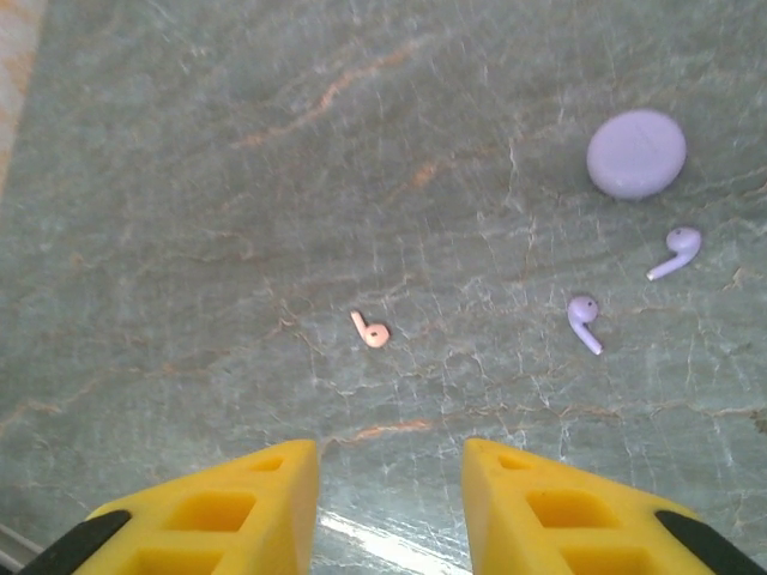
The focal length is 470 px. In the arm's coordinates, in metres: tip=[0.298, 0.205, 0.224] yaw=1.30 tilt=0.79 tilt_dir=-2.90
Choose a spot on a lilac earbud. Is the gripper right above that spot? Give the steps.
Lilac earbud: at (683, 240)
Spot straight below the gripper: (542, 410)
Gap right in the picture: about 0.081 m
Gap up in the picture: about 0.090 m
Picture right, in the arm's axes = (cos(yaw), sin(yaw)) = (cos(1.30), sin(1.30)) = (0.267, 0.964)
Picture up, in the arm's axes = (-sin(yaw), cos(yaw)) = (-0.964, 0.267)
Move = gap right * picture right + gap up * picture up = 0.081 * (0.267, 0.964) + 0.090 * (-0.964, 0.267) = (-0.065, 0.102) m
Goal = tip + move = (0.298, 0.205) + (-0.065, 0.102) = (0.233, 0.307) m
Length of the move = sqrt((-0.065)^2 + 0.102^2) = 0.121 m
Lined up (within 0.02 m)? 0.121 >= 0.02, so no
